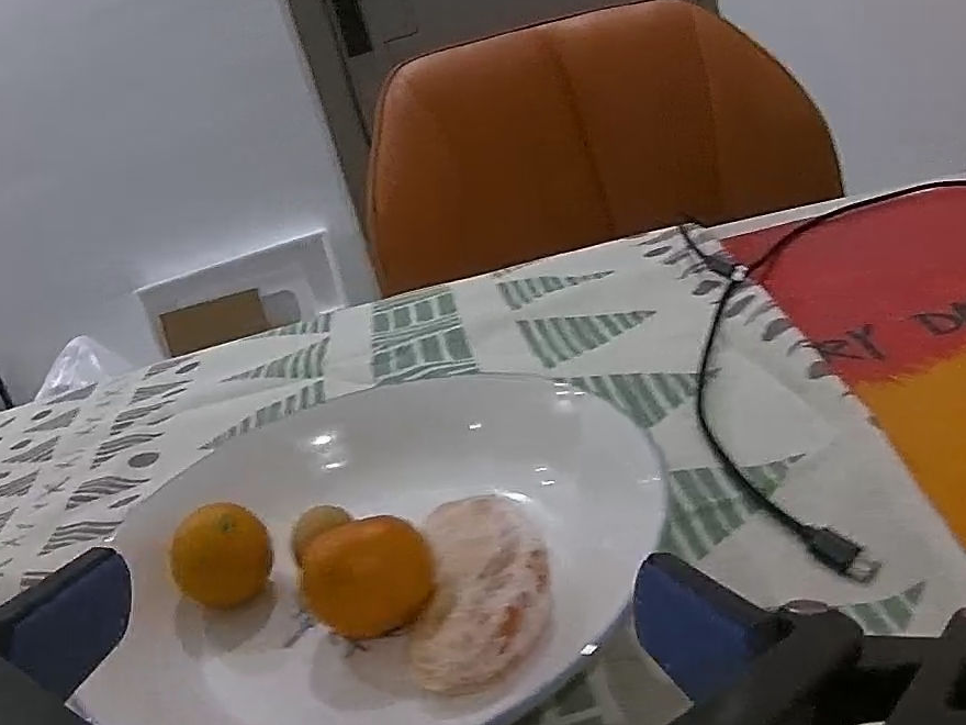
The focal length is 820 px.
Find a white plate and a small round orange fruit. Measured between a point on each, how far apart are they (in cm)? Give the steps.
White plate: pixel (254, 694), depth ≈ 25.7 cm
Small round orange fruit: pixel (369, 570), depth ≈ 25.2 cm
Offset across the image ≈ 6.0 cm
Depth offset = 25.7 - 25.2 = 0.5 cm
Straight-line distance = √(offset across the image² + depth offset²) = √(6.0² + 0.5²) = 6.0 cm
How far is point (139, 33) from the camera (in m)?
1.682
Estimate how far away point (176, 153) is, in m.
1.784
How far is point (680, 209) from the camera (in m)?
0.810
